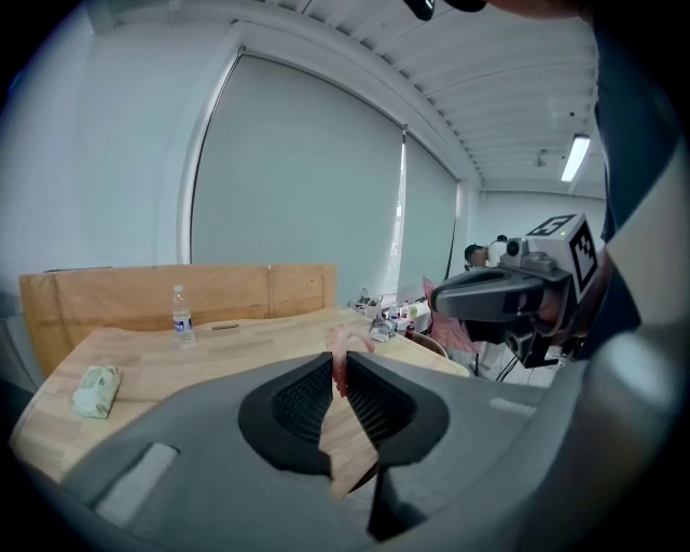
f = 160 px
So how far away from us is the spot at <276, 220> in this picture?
100.4 cm
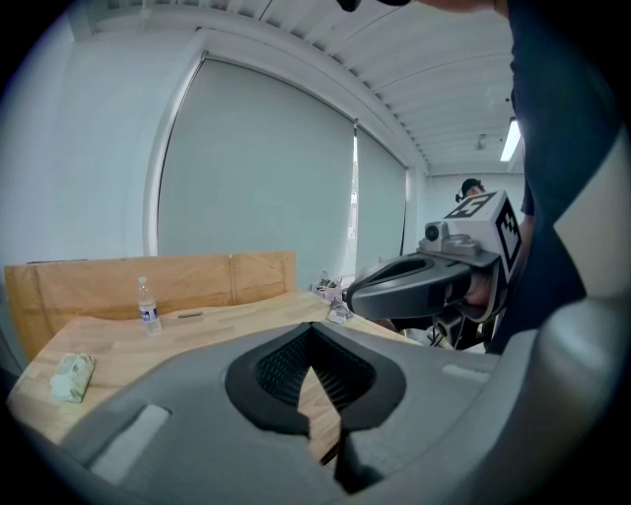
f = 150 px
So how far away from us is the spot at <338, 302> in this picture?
70.7 cm
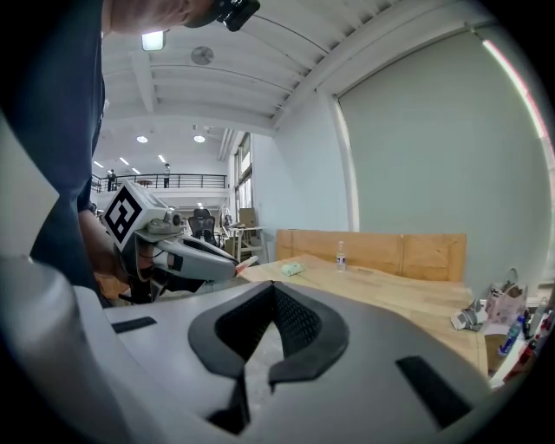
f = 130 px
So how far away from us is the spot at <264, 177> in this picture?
268.9 cm
